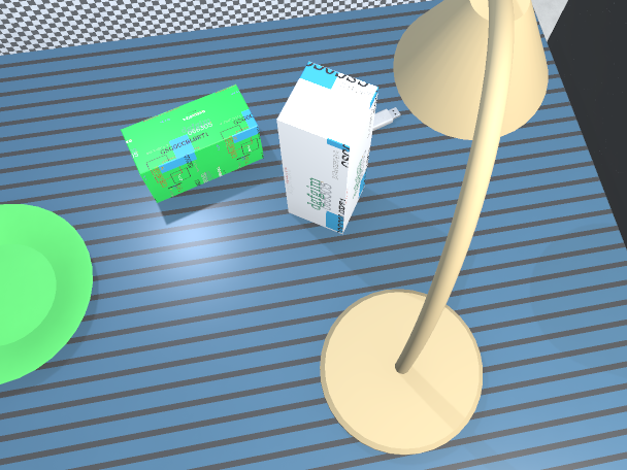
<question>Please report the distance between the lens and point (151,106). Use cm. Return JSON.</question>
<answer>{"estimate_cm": 75.8}</answer>
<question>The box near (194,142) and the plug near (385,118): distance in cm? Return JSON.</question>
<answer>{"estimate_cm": 23.2}</answer>
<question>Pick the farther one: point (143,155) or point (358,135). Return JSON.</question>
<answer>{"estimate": "point (143,155)"}</answer>
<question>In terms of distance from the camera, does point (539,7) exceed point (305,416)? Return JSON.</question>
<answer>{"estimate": true}</answer>
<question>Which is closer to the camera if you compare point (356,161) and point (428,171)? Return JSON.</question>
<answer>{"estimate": "point (356,161)"}</answer>
